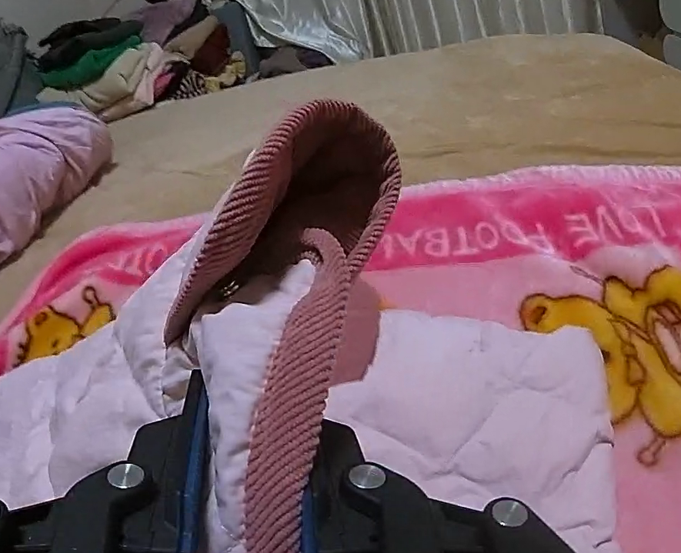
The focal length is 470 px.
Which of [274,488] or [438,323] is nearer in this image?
[274,488]

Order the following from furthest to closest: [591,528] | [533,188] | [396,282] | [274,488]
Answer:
[533,188] → [396,282] → [591,528] → [274,488]

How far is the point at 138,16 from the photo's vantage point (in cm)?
186.6

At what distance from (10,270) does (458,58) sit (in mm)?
1226

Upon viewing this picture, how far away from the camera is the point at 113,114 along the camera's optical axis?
1.61 m

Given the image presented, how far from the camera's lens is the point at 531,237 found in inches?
18.91

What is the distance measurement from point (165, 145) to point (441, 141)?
2.465 feet

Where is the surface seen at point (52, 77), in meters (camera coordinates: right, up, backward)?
(-1.163, 0.847, -1.575)

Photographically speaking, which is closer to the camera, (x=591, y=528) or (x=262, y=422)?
(x=262, y=422)

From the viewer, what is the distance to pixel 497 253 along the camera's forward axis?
18.55 inches

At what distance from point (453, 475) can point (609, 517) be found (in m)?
0.10

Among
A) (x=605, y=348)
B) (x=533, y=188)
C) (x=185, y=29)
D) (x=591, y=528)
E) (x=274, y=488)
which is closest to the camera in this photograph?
(x=274, y=488)

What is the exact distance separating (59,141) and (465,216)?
893 mm

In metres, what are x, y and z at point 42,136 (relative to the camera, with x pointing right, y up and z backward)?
(-0.653, 0.320, -0.871)

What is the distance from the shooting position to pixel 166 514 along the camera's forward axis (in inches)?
2.60

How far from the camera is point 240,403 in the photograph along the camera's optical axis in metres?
0.09

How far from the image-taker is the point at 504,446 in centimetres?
25.4

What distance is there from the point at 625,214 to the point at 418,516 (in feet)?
1.64

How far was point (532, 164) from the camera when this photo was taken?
0.61 metres

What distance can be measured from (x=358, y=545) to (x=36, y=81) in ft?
7.05

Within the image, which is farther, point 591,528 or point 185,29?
point 185,29

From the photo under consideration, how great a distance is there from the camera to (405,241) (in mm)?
527

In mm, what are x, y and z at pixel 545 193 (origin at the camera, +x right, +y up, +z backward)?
(248, 95, -520)
